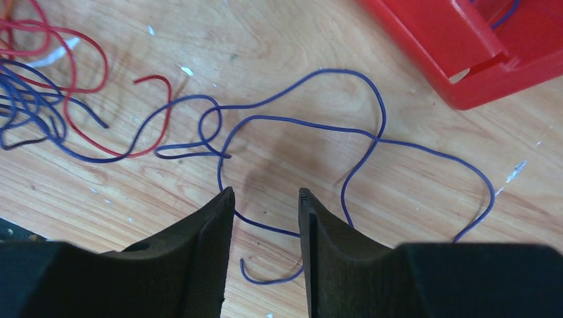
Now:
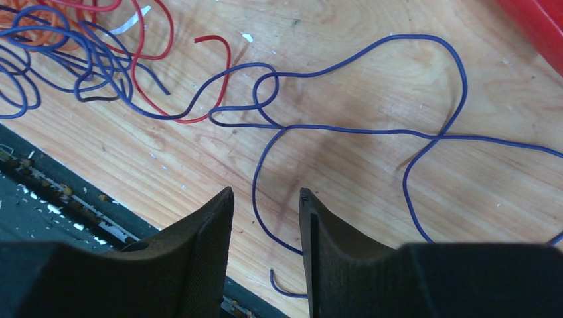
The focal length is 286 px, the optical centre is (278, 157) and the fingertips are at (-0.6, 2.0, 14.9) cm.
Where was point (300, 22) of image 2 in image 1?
[237, 56]
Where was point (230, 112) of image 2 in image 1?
[177, 146]
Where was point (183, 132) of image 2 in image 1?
[126, 164]
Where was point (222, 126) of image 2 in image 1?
[169, 158]
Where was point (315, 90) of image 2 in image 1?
[257, 119]
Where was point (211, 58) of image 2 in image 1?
[150, 91]
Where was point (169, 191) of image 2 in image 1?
[115, 224]
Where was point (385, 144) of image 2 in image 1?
[322, 164]
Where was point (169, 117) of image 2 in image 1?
[110, 153]
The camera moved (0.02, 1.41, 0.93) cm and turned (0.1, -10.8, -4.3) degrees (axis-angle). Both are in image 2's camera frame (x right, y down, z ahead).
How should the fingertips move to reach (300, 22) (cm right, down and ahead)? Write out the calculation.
In image 1: (237, 56)
Lens distortion: small
Corrected for the turn = (237, 56) rotated by (-0.1, 10.8, 4.3) degrees = (299, 56)
Disparity in y = 56 - 22 = 34 px
Pixels from centre = 56 - 157 = -101 px
Depth = (focal length * move down - pixels from centre * move ahead) / disparity = (286 * 1.41 - (-101) * 0.93) / 34 = (403.26 - (-93.93)) / 34 = 497.19 / 34 = 14.6 cm
Right of the camera = (x - centre x) * depth / focal length = (300 - 278) * 14.6 / 286 = 1.1 cm
Down from the camera = (y - centre y) * depth / focal length = (22 - 157) * 14.6 / 286 = -6.9 cm
From the fingertips = (right, down, depth) - fingertips = (1.1, -6.9, 14.6) - (-0.6, 2.0, 14.9) = (1.7, -8.9, -0.3) cm
Is that point where the fingertips would close? no
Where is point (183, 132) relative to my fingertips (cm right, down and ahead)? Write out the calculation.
In image 1: (126, 164)
Lens distortion: small
Corrected for the turn = (126, 164) rotated by (-0.1, 10.8, 4.3) degrees = (189, 155)
Disparity in y = 155 - 132 = 23 px
Pixels from centre = 155 - 157 = -2 px
Depth = (focal length * move down - pixels from centre * move ahead) / disparity = (286 * 1.41 - (-2) * 0.93) / 23 = (403.26 - (-1.86)) / 23 = 405.12 / 23 = 17.6 cm
Right of the camera = (x - centre x) * depth / focal length = (183 - 278) * 17.6 / 286 = -5.8 cm
Down from the camera = (y - centre y) * depth / focal length = (132 - 157) * 17.6 / 286 = -1.5 cm
From the fingertips = (right, down, depth) - fingertips = (-5.8, -1.5, 17.6) - (-0.6, 2.0, 14.9) = (-5.2, -3.5, 2.7) cm
Is that point where the fingertips would close? no
